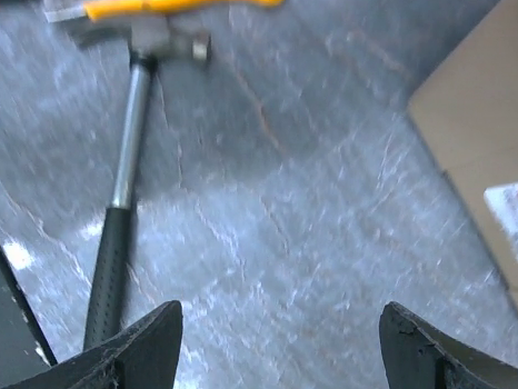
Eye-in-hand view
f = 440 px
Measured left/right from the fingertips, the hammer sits 7.3 cm left.
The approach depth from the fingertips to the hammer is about 18.5 cm.
